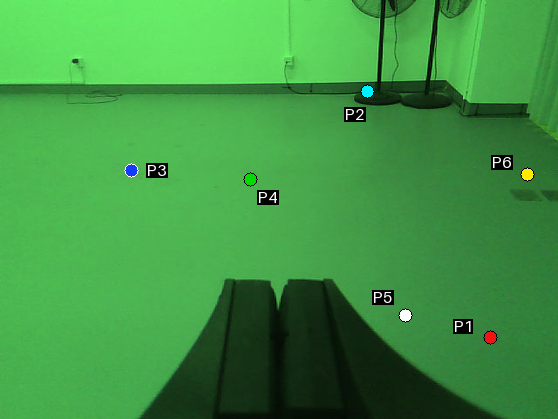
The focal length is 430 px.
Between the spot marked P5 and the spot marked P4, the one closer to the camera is the spot marked P5.
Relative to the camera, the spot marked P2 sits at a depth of 3.85 m.
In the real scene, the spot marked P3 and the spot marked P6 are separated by 2.22 m, point to point.
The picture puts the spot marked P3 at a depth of 2.56 m.
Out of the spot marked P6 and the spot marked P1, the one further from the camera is the spot marked P6.
